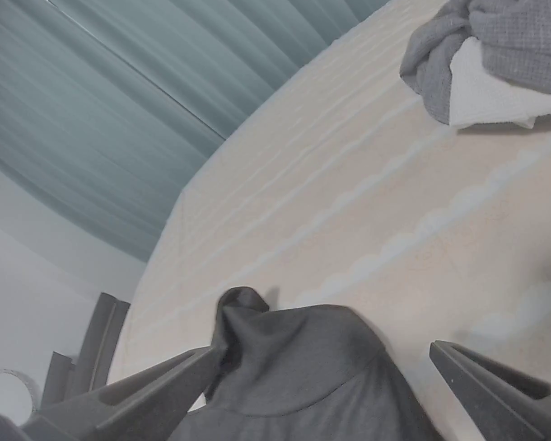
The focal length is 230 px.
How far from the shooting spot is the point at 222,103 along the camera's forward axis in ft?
4.17

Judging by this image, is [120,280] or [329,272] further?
[120,280]

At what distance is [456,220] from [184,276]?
18.82 inches

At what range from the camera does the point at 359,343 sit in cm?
12.0

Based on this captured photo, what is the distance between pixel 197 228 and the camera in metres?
0.58

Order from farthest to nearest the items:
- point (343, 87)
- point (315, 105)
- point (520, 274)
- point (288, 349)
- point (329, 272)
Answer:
point (315, 105) > point (343, 87) > point (329, 272) > point (288, 349) > point (520, 274)

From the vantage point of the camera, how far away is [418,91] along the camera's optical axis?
20.3 cm

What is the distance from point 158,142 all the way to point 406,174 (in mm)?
1618

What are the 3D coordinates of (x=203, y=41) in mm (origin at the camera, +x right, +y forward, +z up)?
(-408, 1045, 922)

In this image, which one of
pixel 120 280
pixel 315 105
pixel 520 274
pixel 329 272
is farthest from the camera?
pixel 120 280

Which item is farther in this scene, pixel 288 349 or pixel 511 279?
pixel 288 349

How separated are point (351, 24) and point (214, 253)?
50.44 inches

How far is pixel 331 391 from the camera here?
0.399ft

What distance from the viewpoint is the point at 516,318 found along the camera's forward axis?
0.07m

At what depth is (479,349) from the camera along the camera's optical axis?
0.08m

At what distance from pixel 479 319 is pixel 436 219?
0.231 ft

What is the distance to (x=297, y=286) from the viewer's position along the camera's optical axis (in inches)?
7.98

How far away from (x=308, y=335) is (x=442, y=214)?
0.12 m

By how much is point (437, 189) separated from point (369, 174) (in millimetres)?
75

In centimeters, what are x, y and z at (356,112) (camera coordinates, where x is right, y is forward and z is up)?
(10.9, 29.9, 15.4)

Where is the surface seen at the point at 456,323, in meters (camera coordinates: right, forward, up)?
(0.092, 0.092, -0.054)

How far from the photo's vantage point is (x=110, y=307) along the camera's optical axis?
72.95 inches

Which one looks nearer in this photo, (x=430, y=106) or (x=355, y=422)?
(x=355, y=422)
